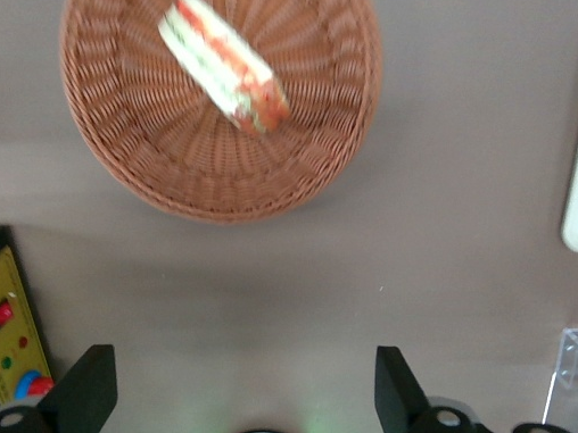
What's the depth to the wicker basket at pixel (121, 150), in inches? 17.4
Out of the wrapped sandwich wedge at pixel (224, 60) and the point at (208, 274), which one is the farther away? point at (208, 274)
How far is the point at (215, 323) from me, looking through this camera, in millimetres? 580
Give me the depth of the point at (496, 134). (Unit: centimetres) 48.9
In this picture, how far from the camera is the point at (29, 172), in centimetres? 49.2
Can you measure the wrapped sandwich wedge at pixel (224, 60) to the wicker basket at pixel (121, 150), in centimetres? 15.6
